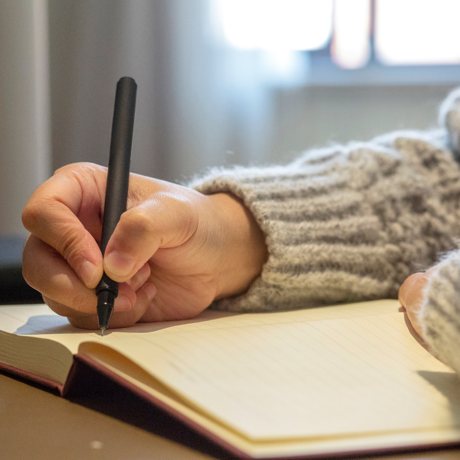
length the black pen please
Answer in millimetres.
about 135 mm
How wide is the black pen, for grasping purposes (millimetres)?
about 11 mm
